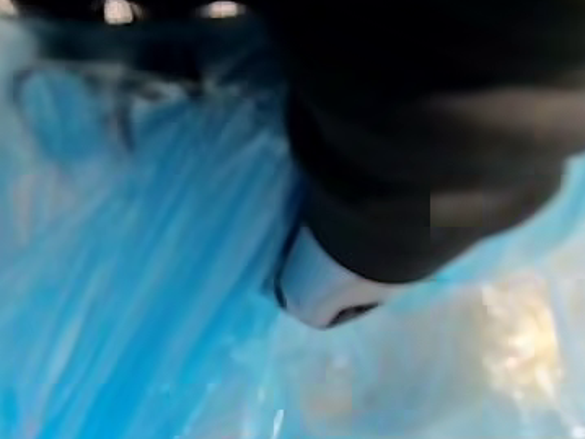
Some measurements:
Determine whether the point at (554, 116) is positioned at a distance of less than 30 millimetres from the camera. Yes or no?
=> No.
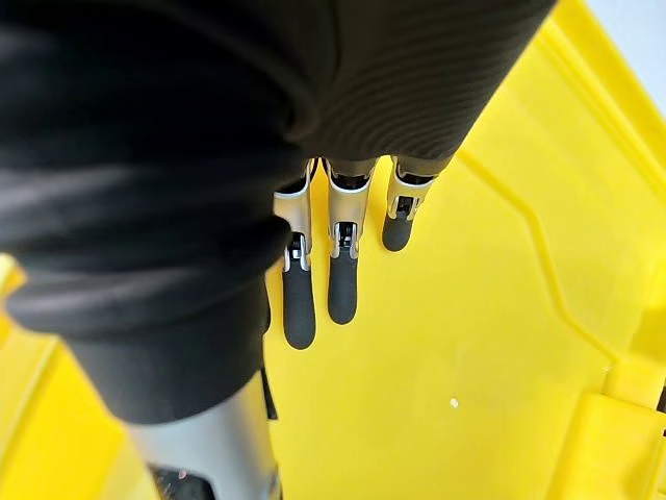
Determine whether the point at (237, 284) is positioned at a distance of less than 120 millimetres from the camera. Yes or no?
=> Yes.
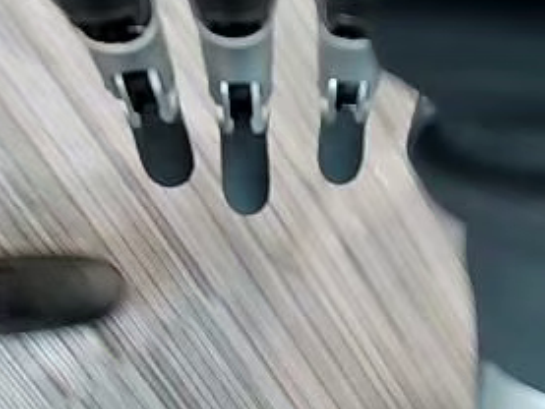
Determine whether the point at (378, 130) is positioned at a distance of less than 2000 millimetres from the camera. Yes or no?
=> Yes.
